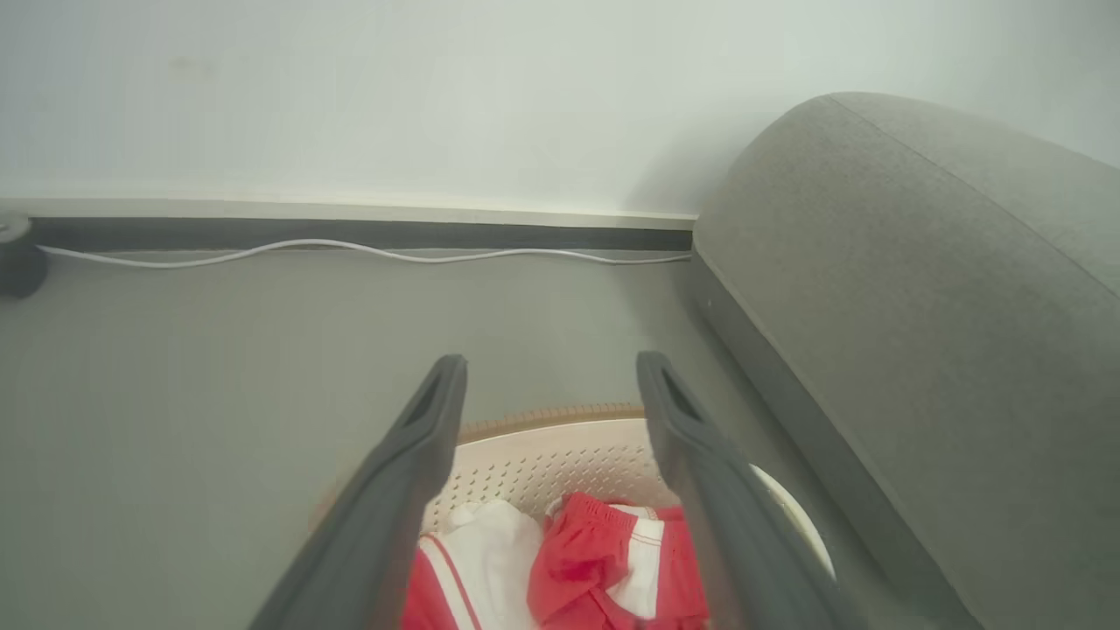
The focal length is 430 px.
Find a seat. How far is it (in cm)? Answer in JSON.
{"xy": [919, 305], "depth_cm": 35.1}
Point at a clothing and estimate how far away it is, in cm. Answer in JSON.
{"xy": [604, 560], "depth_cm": 27.8}
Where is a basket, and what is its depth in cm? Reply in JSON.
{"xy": [560, 455], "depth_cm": 33.7}
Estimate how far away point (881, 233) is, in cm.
37.6
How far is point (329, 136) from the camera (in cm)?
45.9
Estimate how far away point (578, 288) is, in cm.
64.2
